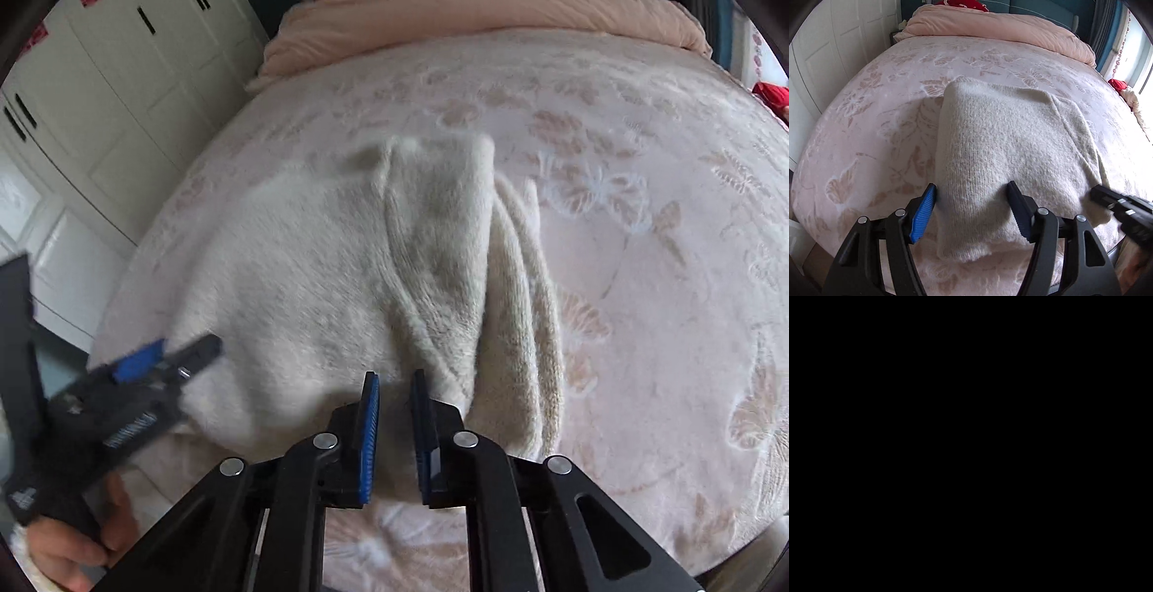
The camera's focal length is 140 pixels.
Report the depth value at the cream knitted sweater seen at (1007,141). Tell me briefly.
Its depth is about 13.3 centimeters.
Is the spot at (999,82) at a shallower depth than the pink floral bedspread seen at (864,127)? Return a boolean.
false
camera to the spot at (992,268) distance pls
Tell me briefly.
Somewhere near 11.7 centimeters.
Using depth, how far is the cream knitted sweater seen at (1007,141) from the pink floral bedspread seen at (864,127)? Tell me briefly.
Best guess: 24.3 centimeters.
